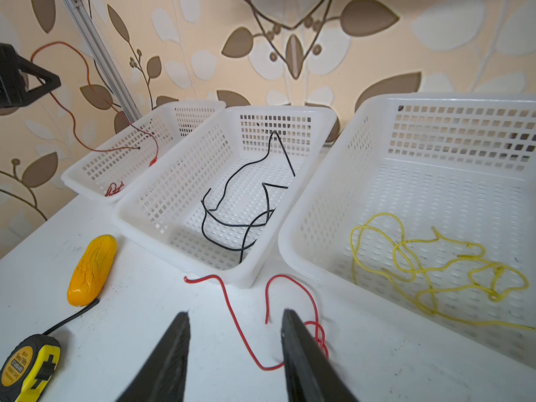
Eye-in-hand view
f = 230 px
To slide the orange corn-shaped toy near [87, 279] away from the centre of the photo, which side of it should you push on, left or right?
Right

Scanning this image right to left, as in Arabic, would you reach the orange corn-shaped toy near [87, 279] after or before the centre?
After

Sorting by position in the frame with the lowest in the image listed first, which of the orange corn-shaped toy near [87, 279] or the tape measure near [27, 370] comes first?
The tape measure

